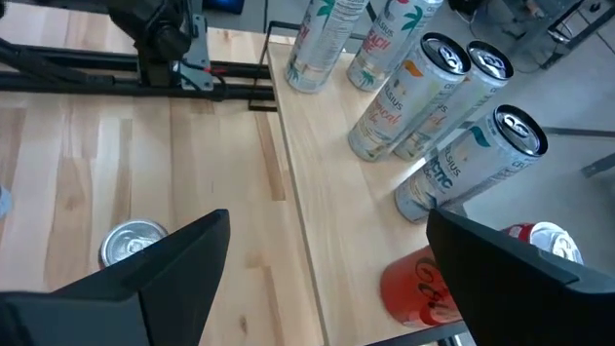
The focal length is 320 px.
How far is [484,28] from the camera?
298.1cm

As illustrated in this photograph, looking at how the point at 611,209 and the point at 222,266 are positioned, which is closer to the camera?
the point at 222,266

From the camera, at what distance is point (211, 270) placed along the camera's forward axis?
91mm

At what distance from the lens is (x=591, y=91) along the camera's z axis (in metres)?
3.05

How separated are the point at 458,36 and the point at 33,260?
3.16 metres

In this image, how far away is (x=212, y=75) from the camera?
55.1 centimetres

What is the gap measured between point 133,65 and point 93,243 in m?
0.29

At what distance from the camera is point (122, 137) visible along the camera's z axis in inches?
18.25

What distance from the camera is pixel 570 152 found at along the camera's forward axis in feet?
7.91

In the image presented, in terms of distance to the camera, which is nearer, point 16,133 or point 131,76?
point 16,133

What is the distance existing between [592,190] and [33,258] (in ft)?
9.88

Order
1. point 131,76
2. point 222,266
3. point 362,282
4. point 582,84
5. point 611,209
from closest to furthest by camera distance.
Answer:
point 222,266 → point 362,282 → point 131,76 → point 611,209 → point 582,84

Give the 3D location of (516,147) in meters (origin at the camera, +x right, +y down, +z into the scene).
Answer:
(0.166, -0.020, 0.250)

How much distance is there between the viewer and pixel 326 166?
37.6 centimetres

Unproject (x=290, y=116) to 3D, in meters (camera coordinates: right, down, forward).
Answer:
(-0.021, -0.071, 0.397)

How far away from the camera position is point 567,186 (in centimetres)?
218.7

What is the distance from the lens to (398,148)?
0.41 m

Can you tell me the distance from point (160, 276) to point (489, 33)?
11.944ft

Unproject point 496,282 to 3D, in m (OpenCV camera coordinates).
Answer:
(0.045, 0.026, 0.076)

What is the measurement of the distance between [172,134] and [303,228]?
28.8cm

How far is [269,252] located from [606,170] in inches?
112.34

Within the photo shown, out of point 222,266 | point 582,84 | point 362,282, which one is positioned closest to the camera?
point 222,266

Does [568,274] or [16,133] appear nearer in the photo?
[568,274]
